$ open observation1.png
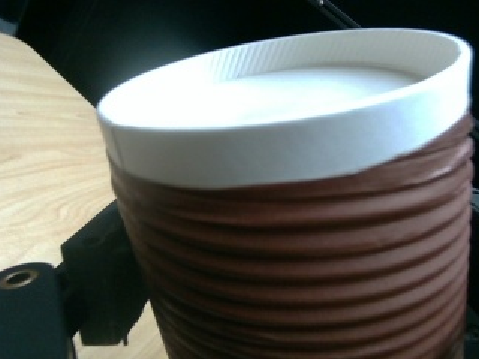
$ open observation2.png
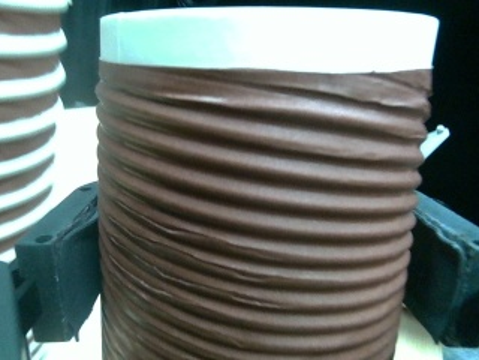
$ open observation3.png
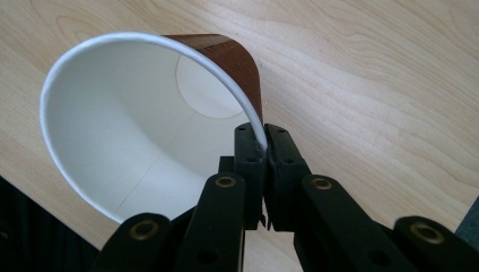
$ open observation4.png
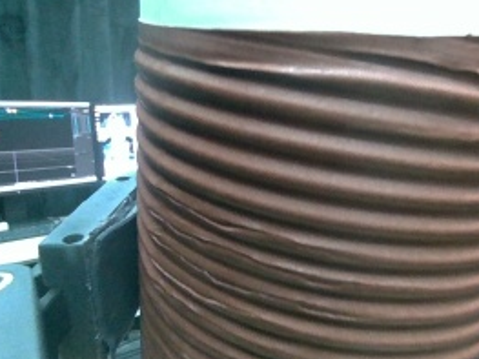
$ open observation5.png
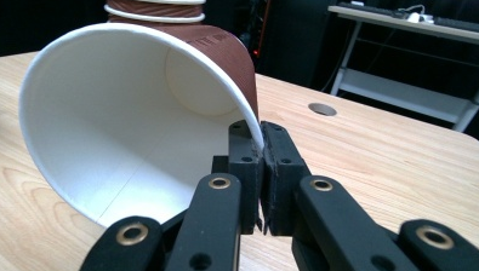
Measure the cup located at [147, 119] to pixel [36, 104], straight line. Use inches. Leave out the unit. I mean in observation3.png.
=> 4.8
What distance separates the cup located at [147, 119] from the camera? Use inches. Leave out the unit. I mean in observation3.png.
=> 6.9
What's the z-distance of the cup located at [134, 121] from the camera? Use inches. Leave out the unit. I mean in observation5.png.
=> 6.7
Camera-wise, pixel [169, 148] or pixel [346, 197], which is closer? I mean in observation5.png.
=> pixel [346, 197]
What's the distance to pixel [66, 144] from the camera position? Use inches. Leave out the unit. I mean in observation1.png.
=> 14.9
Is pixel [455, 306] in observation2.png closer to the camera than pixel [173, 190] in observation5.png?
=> Yes.
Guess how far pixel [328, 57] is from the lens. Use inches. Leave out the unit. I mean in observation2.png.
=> 1.9
